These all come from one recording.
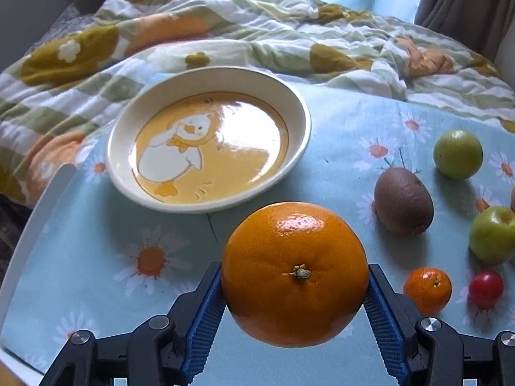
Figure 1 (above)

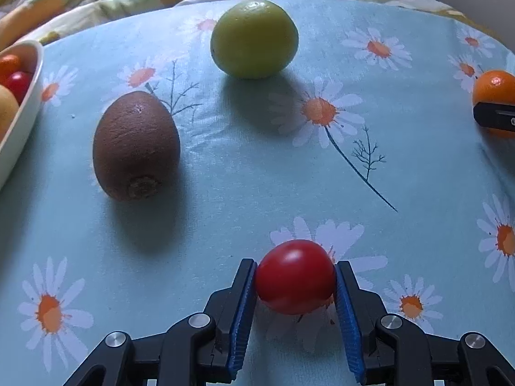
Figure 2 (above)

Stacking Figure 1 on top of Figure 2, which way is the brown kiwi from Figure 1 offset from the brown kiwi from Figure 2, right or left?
right
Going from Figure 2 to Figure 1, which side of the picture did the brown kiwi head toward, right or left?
right
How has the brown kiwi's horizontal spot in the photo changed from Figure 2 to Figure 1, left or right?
right
